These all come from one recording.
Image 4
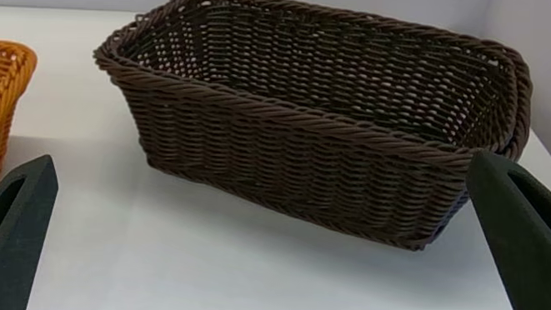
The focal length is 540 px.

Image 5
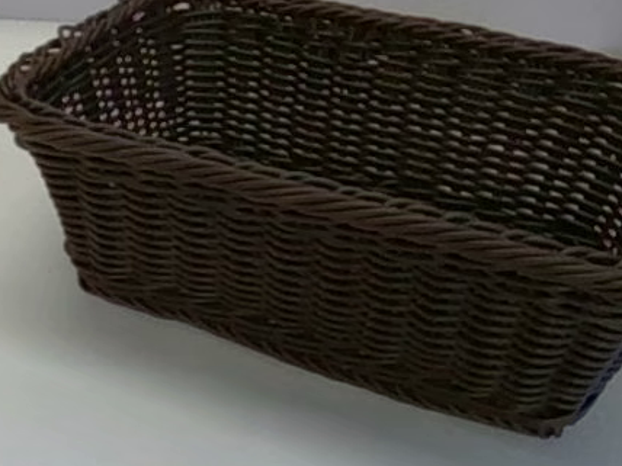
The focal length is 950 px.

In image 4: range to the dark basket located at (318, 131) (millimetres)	359
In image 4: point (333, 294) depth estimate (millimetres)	379
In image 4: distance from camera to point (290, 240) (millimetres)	416
